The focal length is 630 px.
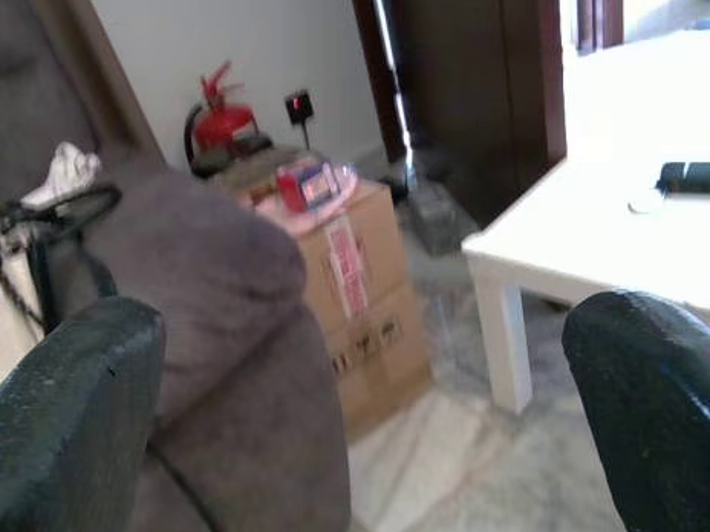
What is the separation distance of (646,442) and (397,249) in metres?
0.951

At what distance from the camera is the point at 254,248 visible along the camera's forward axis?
2.096ft

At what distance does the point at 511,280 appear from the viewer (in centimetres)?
89.4

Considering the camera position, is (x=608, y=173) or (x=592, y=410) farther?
(x=608, y=173)

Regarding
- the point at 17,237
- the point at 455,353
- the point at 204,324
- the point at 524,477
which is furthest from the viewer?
the point at 455,353

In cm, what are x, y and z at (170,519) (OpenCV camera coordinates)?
(-20.2, 27.7, 66.2)

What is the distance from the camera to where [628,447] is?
0.276 feet

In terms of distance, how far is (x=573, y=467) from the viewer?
3.199 ft

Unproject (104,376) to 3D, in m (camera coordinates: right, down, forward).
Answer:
(-0.030, 0.013, 0.072)

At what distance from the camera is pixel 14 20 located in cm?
95.5

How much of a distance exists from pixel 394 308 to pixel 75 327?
981mm

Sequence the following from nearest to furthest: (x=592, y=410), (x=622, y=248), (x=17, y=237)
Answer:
(x=592, y=410)
(x=17, y=237)
(x=622, y=248)

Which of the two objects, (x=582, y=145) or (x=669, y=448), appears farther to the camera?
(x=582, y=145)

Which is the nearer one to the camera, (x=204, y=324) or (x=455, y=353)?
(x=204, y=324)

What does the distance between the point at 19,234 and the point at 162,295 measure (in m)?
0.274

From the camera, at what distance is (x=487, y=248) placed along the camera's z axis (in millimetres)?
909

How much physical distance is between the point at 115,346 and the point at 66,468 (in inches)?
0.80

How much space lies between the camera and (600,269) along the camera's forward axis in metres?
0.811

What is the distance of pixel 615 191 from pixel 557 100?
18.7 cm

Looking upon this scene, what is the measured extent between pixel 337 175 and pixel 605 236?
1.321 feet

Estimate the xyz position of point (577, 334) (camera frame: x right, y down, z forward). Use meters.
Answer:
(0.035, 0.011, 0.100)

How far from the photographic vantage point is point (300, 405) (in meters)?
0.745

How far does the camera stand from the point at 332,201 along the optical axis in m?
0.958
